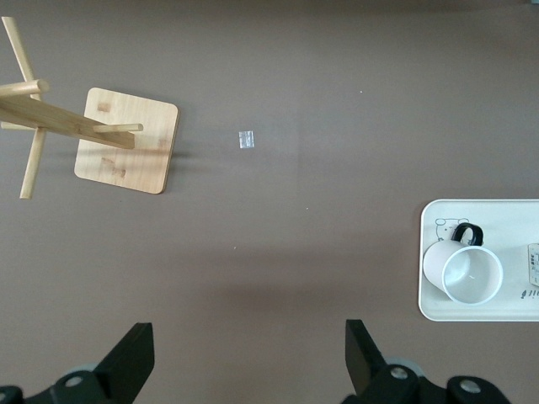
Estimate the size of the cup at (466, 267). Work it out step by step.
Real size ≈ 9.5 cm
Edge pixels: (439, 288), (490, 250)
Apparent size = √((490 - 439)² + (288 - 250)²) = 64 px
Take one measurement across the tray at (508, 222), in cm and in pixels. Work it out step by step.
Real size ≈ 22.0 cm
Edge pixels: (478, 199), (478, 321)
Apparent size = 321 - 199 = 122 px
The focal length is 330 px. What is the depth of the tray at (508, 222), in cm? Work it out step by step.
Depth = focal length · real size / apparent size = 330 · 22.0 / 122 = 59.5 cm
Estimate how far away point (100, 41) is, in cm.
56.6
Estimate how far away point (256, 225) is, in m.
0.582
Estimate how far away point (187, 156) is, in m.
0.577
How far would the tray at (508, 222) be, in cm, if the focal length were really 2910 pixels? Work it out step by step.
Depth = focal length · real size / apparent size = 2910 · 22.0 / 122 = 524.8 cm
